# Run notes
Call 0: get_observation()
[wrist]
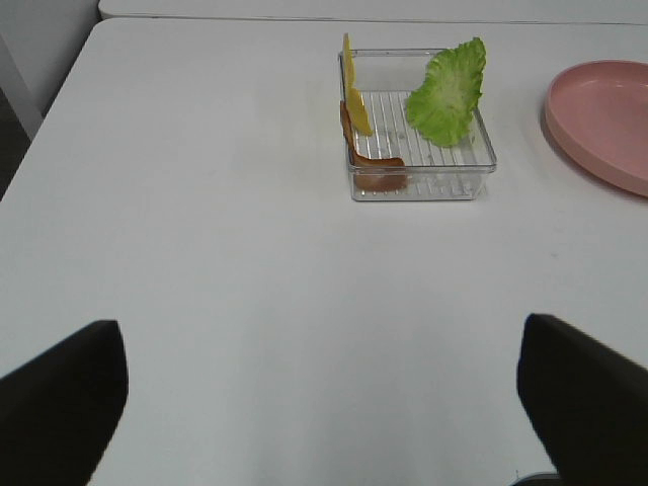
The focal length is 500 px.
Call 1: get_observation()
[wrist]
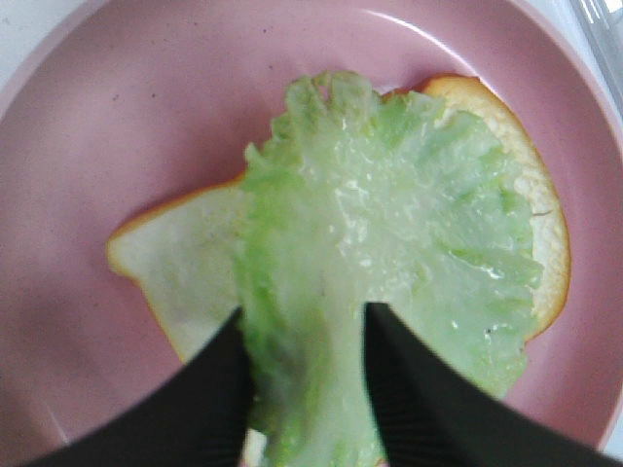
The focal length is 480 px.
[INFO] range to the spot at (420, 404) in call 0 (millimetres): 350
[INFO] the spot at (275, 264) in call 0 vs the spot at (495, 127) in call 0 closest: spot at (275, 264) in call 0
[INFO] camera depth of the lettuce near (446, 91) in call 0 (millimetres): 511
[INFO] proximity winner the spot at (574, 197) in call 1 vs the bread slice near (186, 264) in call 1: bread slice near (186, 264) in call 1
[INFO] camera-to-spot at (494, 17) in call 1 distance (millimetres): 150
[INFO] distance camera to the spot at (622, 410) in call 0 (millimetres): 85
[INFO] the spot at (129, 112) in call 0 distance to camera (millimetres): 548
